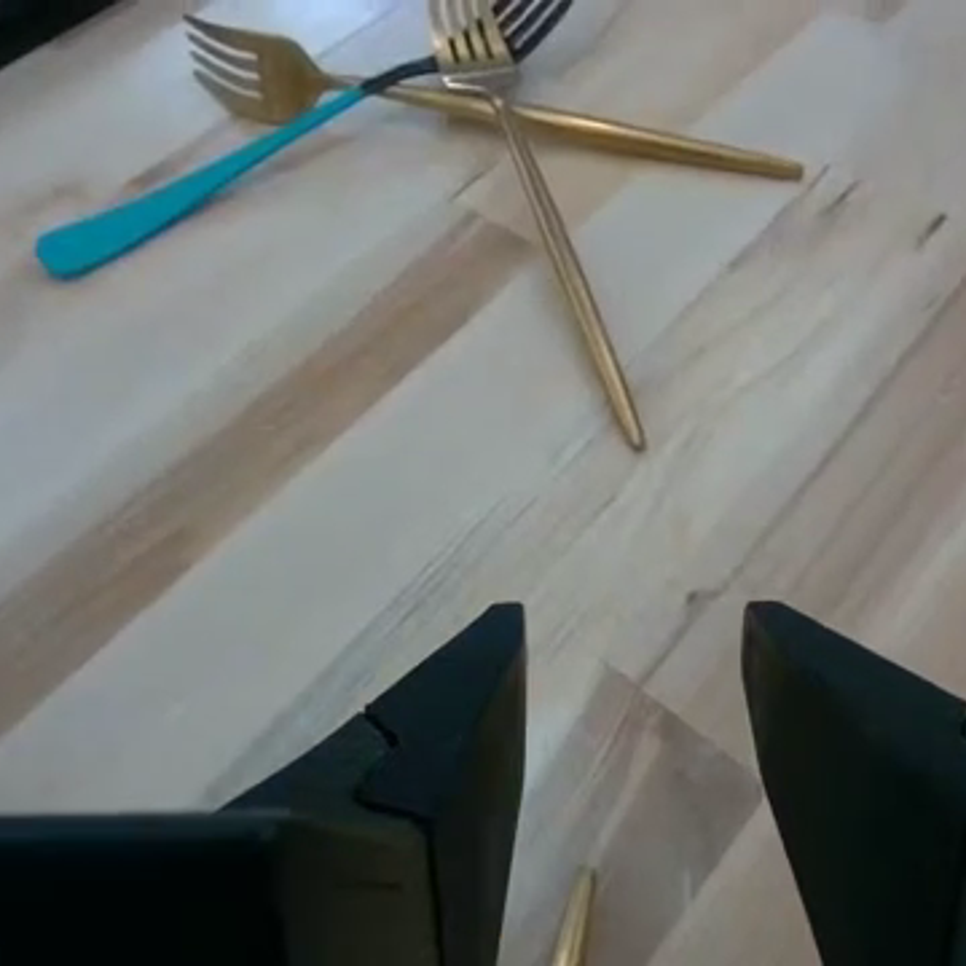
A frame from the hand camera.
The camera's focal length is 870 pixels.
<question>How far forward along the tool axis does the turquoise handle @ <79, 245> sit relative to the gripper's fingertips, in mm? Roughly is fine. Answer in JSON.</question>
<answer>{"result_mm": 178}</answer>
<question>How far forward along the tool axis does the gold rod-like handle @ <538, 191> sit relative to the gripper's fingertips, in mm? Roughly is fine. Answer in JSON.</question>
<answer>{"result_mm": 176}</answer>
<question>How far forward along the tool axis does the utensil @ <264, 79> sit relative to the gripper's fingertips, in mm? Roughly is fine. Answer in JSON.</question>
<answer>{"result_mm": 218}</answer>
